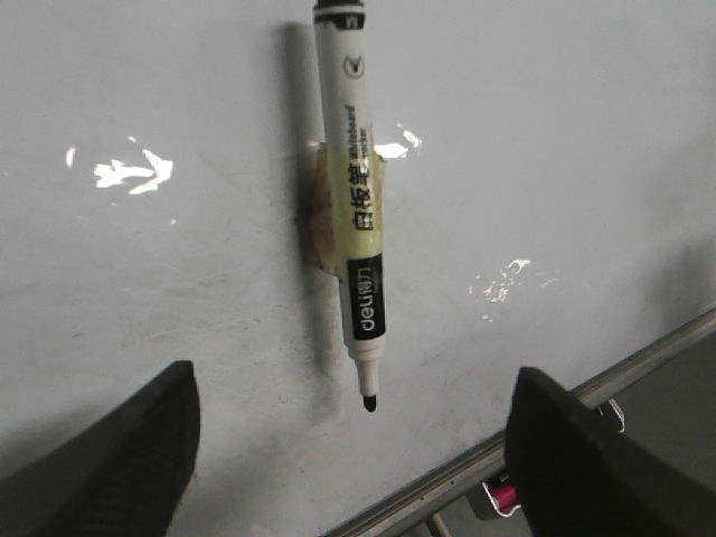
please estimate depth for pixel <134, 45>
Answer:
0.143 m
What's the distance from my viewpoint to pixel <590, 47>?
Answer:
0.275 m
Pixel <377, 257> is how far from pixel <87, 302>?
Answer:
0.081 m
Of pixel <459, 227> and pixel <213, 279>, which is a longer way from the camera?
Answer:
pixel <459, 227>
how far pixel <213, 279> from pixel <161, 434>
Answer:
0.081 m
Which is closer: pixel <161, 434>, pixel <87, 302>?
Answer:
pixel <161, 434>
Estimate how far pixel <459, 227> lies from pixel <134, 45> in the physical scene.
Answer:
0.146 m
